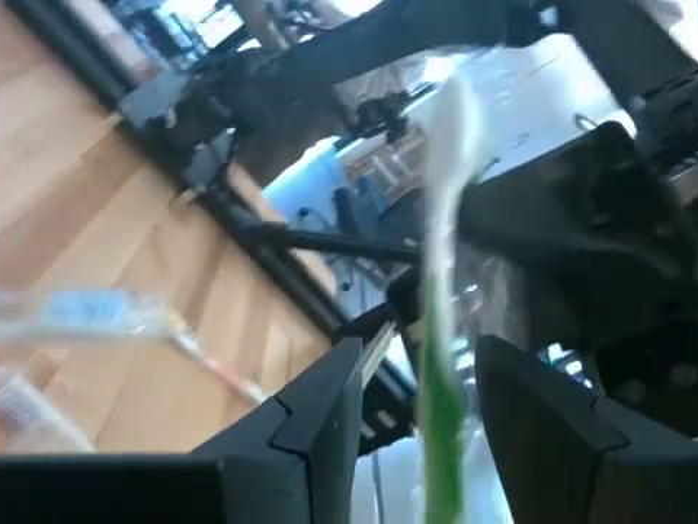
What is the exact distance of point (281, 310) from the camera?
0.622m

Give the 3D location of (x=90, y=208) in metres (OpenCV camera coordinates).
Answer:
(-0.222, -0.046, 0.420)

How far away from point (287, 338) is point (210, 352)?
0.153 metres

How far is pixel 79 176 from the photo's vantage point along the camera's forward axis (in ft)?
1.407

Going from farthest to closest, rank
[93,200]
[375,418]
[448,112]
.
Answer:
[375,418] → [93,200] → [448,112]

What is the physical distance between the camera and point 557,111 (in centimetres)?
366.7

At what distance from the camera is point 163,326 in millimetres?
418

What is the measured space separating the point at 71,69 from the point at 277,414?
0.556 m

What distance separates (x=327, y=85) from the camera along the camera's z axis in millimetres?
486

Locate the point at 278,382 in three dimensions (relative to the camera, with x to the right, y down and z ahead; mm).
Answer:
(-77, 133, 528)

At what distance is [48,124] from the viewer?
17.00 inches

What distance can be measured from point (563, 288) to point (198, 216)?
1.599 ft

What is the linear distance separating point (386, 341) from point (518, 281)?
1.775 feet

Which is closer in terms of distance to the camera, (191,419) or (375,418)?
(191,419)

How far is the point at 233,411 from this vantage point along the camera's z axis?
43.9cm

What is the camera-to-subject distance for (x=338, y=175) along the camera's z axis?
388.4cm

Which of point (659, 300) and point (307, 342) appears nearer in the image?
point (659, 300)
